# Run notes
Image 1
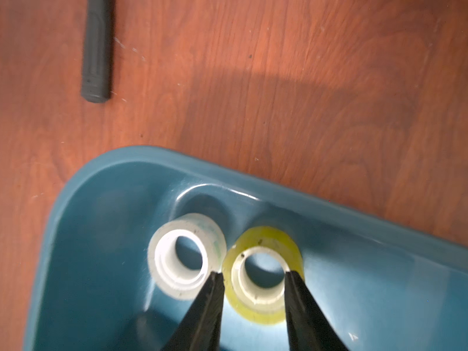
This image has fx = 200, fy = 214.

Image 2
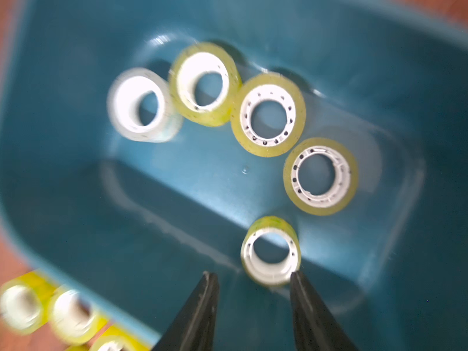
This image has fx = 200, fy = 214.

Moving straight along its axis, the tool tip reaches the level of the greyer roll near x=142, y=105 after 3.6 in.
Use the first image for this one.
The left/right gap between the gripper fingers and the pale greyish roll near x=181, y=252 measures 2.1 in left.
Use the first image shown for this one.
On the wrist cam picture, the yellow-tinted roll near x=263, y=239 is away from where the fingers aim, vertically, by 0.3 in up.
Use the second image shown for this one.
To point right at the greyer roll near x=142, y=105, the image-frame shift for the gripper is up.
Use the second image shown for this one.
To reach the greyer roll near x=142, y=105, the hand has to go left.
